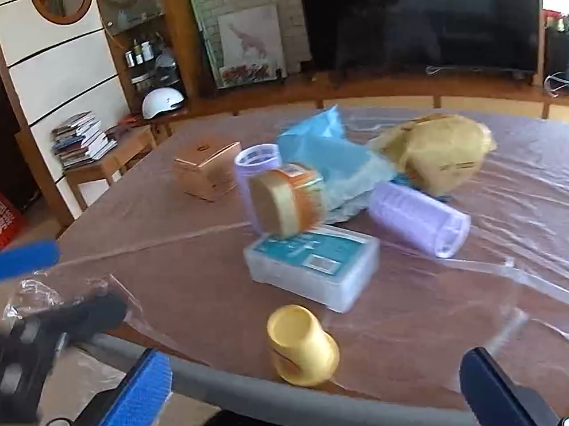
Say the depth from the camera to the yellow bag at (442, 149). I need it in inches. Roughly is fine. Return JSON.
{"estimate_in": 10}
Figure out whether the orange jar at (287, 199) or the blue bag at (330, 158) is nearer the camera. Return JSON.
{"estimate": "orange jar"}
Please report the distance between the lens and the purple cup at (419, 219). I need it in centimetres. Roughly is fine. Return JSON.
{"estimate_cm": 24}
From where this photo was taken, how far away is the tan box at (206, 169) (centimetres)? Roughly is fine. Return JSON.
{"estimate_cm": 35}
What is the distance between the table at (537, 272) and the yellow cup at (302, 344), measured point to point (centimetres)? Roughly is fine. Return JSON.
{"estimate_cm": 18}
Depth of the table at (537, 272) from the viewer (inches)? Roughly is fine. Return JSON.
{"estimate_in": 9}
